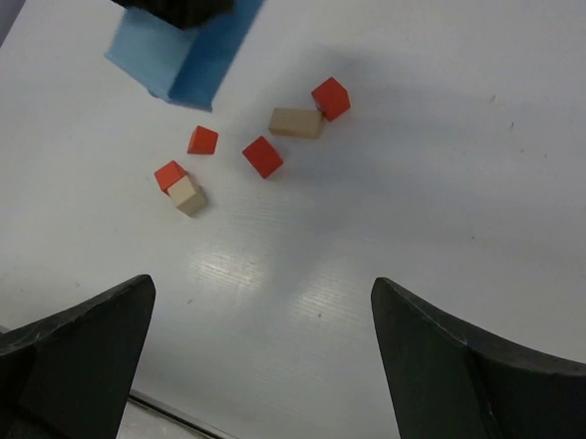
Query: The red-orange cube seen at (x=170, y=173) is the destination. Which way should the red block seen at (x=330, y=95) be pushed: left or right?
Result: left
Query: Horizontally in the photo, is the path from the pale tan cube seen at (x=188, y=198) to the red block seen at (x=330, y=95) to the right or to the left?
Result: right
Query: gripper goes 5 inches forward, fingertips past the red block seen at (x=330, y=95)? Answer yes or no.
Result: No
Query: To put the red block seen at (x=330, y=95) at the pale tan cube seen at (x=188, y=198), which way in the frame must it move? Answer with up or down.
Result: down
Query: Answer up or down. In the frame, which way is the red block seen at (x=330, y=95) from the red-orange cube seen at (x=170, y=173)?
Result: up
